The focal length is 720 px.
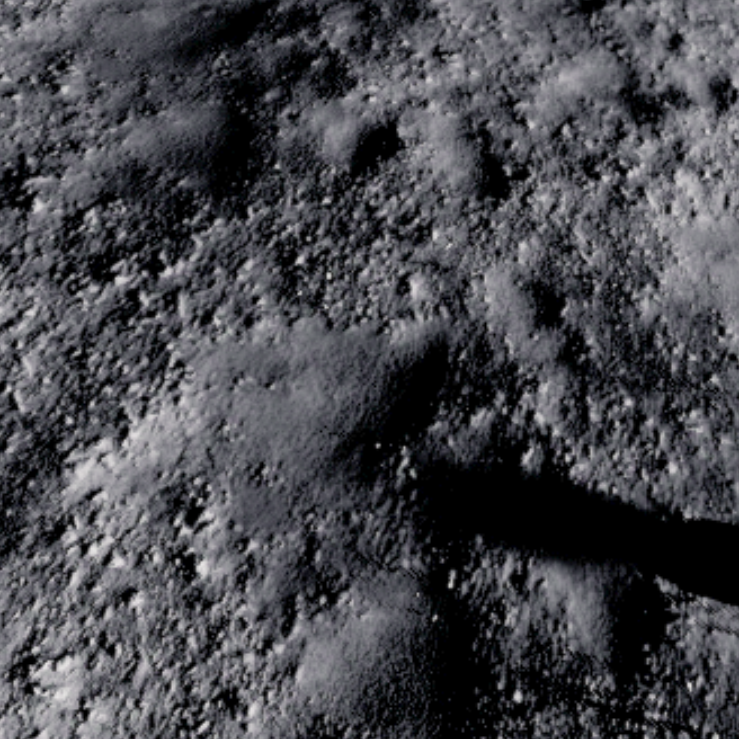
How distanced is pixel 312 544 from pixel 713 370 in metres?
3.28

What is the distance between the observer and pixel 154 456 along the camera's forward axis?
440 cm

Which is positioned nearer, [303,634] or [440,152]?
[303,634]

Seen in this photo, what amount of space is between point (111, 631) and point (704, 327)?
4576mm

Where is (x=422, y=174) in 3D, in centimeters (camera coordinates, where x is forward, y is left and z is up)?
(596, -47, 166)

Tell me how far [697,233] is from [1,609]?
19.0 ft

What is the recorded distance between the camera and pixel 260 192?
5.62 meters

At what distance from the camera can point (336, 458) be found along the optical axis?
4.57 metres

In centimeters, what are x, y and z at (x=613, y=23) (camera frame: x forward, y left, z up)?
(763, -279, 394)

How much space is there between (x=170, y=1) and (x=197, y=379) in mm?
4155

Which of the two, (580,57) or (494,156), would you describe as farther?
(580,57)

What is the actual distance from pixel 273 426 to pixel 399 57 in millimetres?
4020

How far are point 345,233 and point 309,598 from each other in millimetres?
2690

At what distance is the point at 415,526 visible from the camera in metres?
4.41

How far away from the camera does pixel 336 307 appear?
17.0ft

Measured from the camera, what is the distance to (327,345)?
4994 millimetres

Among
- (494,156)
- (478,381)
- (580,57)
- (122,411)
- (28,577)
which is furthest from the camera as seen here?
(580,57)

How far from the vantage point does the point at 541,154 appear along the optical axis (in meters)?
6.32

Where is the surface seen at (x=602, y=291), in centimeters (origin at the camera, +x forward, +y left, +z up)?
(560, -190, 64)

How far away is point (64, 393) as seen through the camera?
4.55 m

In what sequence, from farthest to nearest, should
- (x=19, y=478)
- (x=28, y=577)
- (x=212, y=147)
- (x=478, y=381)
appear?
1. (x=212, y=147)
2. (x=478, y=381)
3. (x=19, y=478)
4. (x=28, y=577)

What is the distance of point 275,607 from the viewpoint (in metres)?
4.08
